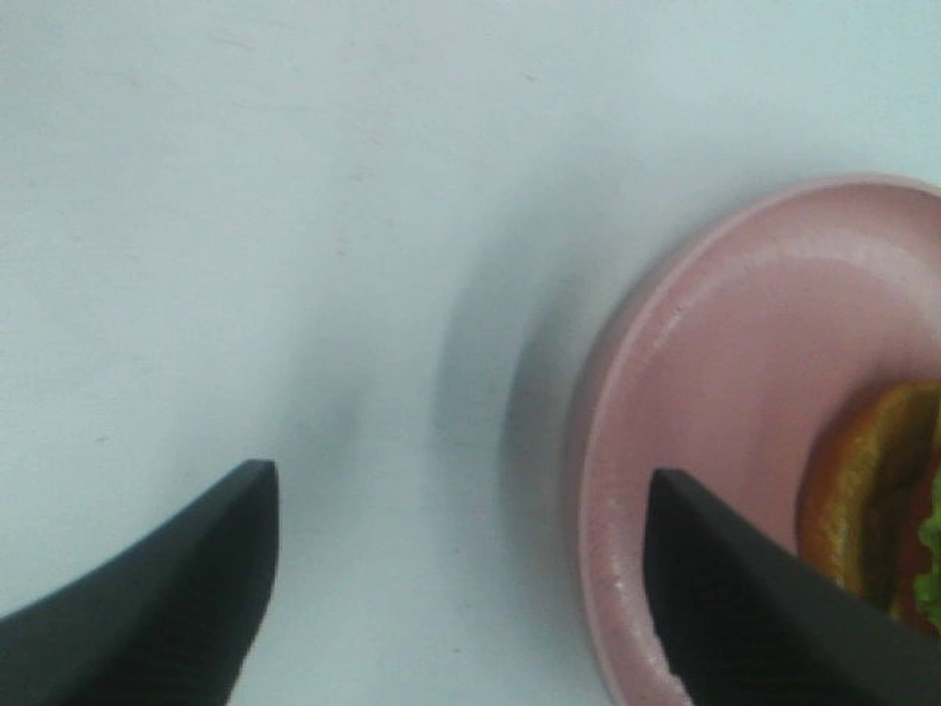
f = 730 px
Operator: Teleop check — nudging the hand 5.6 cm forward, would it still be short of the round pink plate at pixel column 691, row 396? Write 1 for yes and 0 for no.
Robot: 1
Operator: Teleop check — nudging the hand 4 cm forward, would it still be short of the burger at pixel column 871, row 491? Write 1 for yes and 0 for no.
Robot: 1
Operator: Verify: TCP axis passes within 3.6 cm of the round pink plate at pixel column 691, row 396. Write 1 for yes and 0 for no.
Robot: 0
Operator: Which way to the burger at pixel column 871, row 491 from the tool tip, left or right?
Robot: right
